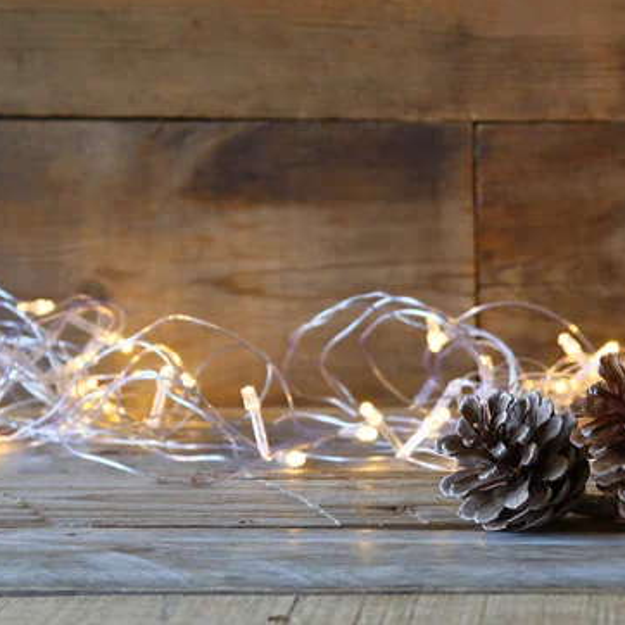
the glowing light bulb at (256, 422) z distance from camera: 60.9 cm
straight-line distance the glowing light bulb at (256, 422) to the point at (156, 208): 12.0 cm
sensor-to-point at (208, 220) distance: 68.1 cm
